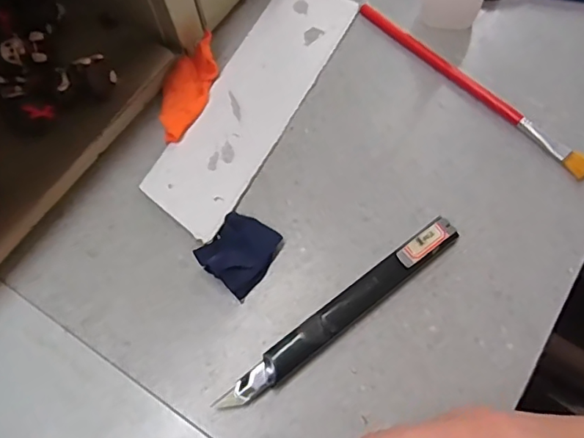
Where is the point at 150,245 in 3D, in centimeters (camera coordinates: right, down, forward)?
(-7.7, 1.5, 28.6)

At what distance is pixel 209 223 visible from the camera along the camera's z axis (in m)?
0.284

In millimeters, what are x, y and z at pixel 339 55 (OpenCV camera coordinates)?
(30, -102, 328)

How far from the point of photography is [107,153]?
311mm

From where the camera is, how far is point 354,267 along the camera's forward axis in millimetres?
274

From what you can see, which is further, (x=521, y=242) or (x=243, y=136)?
(x=243, y=136)

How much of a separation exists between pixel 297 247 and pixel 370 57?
13.2 centimetres

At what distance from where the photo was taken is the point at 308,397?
0.250 meters

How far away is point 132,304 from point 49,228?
0.224 feet

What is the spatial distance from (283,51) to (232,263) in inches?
5.81

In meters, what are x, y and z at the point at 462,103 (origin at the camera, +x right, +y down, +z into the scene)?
(0.102, -0.069, 0.315)

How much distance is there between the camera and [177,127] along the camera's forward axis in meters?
0.306

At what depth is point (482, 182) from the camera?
0.294 meters

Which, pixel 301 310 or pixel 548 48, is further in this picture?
pixel 548 48

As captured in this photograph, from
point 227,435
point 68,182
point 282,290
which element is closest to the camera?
point 227,435

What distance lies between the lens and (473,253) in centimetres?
27.5

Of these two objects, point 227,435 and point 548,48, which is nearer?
point 227,435

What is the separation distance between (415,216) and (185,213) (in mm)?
125

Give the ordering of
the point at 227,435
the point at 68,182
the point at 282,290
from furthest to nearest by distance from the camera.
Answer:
the point at 68,182
the point at 282,290
the point at 227,435

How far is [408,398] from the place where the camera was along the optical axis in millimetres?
248

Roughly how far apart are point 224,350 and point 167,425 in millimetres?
43

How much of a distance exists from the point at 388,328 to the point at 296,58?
0.575ft

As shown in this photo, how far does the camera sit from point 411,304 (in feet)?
0.874
